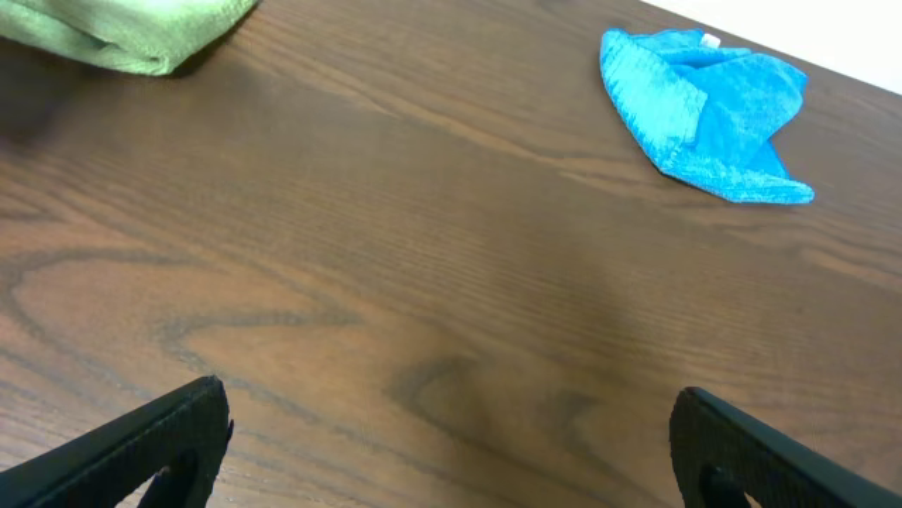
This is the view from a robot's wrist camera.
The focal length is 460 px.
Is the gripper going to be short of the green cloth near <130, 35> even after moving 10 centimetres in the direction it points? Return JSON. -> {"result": true}
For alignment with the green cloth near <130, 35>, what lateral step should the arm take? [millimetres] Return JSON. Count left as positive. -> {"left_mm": 227}
